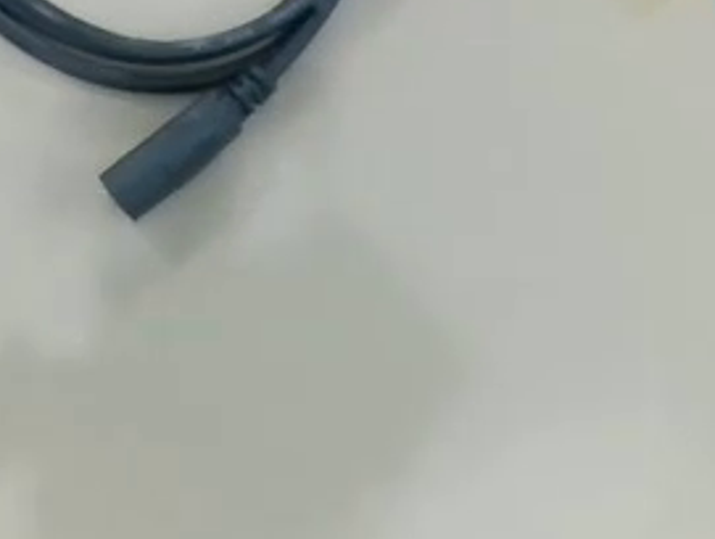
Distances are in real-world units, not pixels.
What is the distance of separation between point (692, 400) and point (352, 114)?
0.527ft

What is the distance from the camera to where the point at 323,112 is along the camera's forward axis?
30.8 centimetres

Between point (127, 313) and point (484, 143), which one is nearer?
point (127, 313)

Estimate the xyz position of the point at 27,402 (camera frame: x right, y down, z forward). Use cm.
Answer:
(-10.3, 4.2, 28.7)

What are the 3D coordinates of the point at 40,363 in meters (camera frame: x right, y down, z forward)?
(-0.099, 0.029, 0.288)

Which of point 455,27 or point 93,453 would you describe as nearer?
point 93,453

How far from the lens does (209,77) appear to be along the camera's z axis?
0.29 metres

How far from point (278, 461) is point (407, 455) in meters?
0.04

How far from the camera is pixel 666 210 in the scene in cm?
33.5

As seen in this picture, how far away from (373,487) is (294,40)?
14.6 cm

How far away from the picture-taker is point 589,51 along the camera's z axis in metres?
0.33

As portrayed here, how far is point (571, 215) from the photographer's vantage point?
326 millimetres

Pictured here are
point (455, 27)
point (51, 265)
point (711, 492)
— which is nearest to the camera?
point (51, 265)

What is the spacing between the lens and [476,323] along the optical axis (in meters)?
0.32

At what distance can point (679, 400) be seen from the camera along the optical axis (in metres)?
0.34

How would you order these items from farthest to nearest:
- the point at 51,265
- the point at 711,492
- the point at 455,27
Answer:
the point at 711,492
the point at 455,27
the point at 51,265

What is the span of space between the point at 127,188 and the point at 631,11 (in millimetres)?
190

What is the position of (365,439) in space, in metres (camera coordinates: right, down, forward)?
(0.003, 0.055, 0.311)

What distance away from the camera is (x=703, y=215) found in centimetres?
33.8

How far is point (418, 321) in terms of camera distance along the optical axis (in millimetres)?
314

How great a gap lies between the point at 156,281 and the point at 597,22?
0.18 m

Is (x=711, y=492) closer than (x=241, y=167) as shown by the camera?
No

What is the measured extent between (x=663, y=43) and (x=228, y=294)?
0.18m
